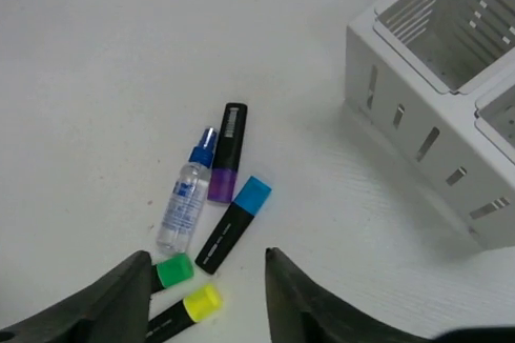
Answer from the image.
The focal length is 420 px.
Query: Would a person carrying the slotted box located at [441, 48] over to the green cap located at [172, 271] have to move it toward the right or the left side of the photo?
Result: left
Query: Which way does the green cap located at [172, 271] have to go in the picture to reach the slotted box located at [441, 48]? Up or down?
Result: up
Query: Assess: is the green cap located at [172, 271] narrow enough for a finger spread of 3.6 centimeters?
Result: yes
